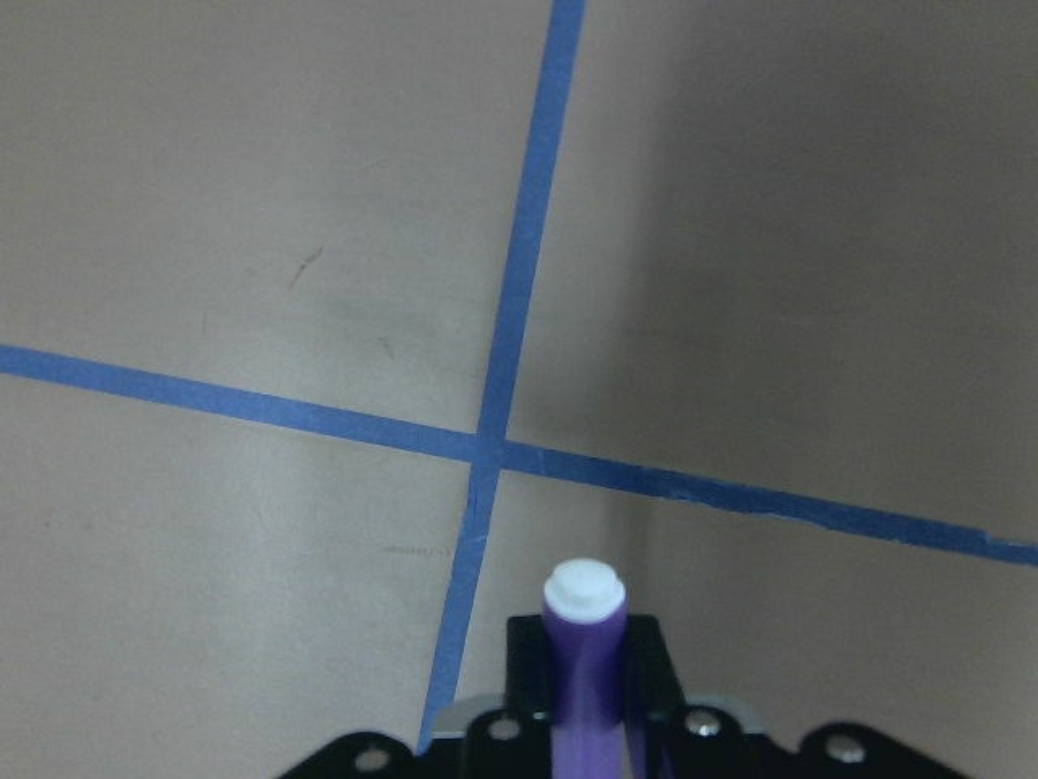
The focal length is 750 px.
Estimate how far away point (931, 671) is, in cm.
27.1
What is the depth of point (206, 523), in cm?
26.3
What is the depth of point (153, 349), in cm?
25.2
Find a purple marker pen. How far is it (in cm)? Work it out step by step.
Location: (586, 596)
Endpoints: (552, 668), (621, 668)
Span in pixels = 621 - 552 = 69 px
True span ≈ 1.3 cm
Depth = focal length · true span / span in pixels = 750 · 1.3 / 69 = 14.1 cm
